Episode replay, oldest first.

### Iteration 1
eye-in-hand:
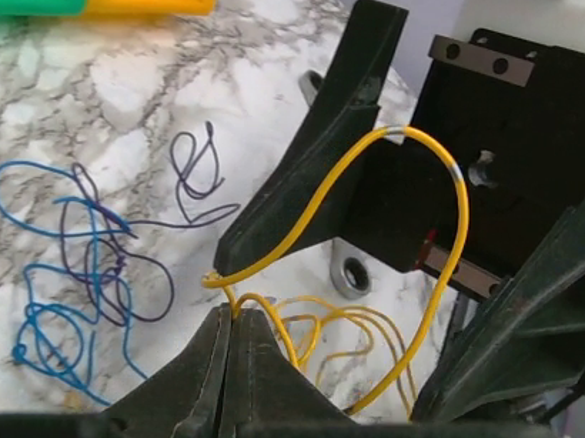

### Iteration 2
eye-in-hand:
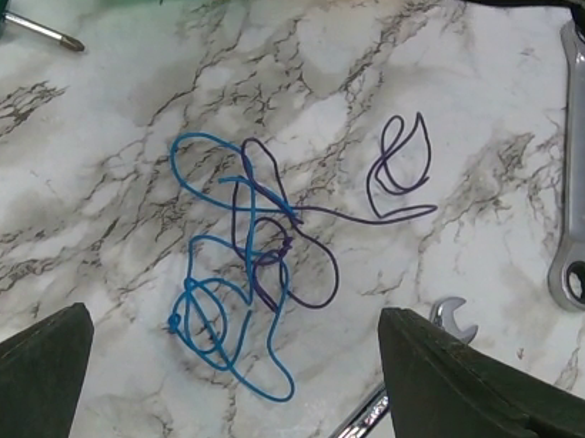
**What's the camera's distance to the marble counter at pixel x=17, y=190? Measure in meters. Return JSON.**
{"estimate_m": 0.261}

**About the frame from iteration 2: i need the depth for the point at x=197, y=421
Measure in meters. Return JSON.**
{"estimate_m": 0.260}

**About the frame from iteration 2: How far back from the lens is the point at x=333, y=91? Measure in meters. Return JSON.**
{"estimate_m": 0.347}

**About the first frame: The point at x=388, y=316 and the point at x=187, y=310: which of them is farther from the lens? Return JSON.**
{"estimate": "point at x=388, y=316"}

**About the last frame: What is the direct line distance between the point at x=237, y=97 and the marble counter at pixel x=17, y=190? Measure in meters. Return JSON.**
{"estimate_m": 0.129}

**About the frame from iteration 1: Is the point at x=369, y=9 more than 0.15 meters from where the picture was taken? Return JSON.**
{"estimate": true}

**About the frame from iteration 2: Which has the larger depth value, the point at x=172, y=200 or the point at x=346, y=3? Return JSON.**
{"estimate": "point at x=346, y=3"}

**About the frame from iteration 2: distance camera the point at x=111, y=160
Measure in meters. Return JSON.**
{"estimate_m": 0.282}

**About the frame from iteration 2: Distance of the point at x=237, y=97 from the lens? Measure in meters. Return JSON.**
{"estimate_m": 0.321}

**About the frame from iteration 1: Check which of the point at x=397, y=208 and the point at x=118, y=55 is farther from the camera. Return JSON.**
{"estimate": "point at x=118, y=55"}

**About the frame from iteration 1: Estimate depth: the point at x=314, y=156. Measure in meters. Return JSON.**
{"estimate_m": 0.209}

